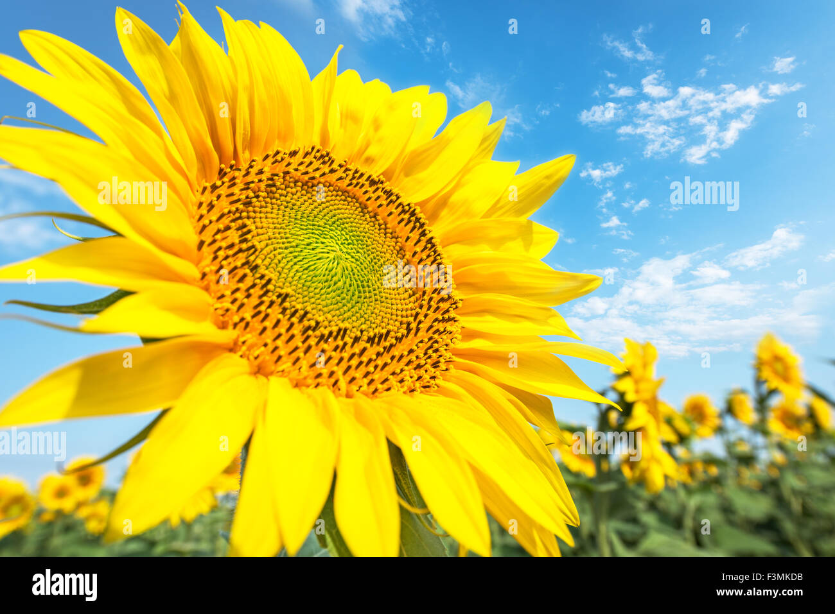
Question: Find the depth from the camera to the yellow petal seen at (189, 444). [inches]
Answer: 8.8 in

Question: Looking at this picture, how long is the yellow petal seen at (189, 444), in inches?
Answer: 3.0 in

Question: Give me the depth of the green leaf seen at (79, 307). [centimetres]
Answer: 25.3 cm

